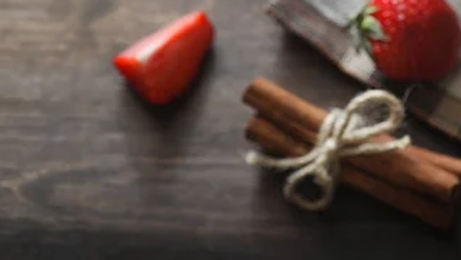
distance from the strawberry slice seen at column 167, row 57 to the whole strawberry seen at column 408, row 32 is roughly 8.4 cm
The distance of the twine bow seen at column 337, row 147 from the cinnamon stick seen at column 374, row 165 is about 1.4 cm.
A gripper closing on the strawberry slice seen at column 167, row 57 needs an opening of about 2.1 cm.
